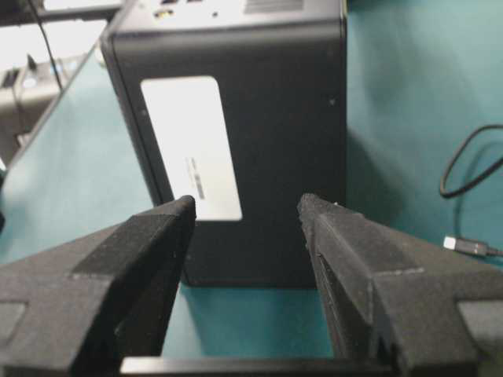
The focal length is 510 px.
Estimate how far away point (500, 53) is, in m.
0.579
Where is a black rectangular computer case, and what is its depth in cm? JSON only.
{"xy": [229, 86], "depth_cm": 25.9}
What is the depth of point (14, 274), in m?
0.086
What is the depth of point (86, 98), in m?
0.602
